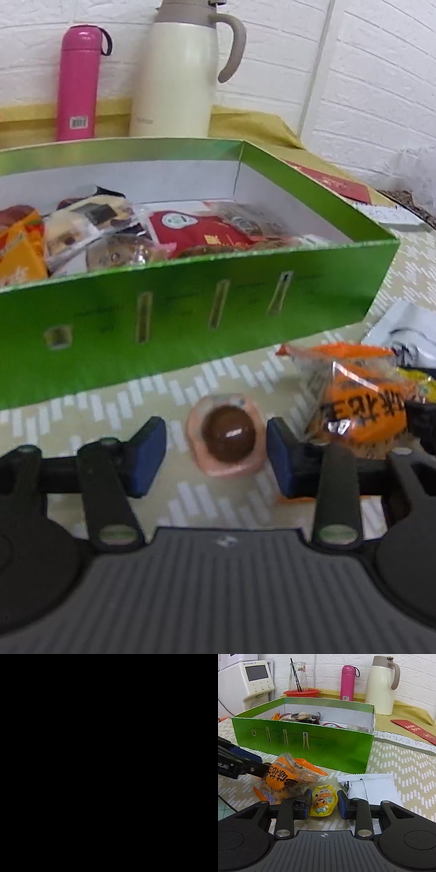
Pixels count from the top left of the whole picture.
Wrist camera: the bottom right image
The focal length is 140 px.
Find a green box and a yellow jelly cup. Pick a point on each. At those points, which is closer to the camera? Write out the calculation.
Green box: pixel (305, 742), depth ≈ 20.4 cm
Yellow jelly cup: pixel (324, 802), depth ≈ 12.8 cm
Comparison: 12.8 < 20.4
Closer to the camera: yellow jelly cup
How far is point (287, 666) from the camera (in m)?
0.671
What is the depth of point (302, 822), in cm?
13.5
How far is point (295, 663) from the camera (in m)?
0.523
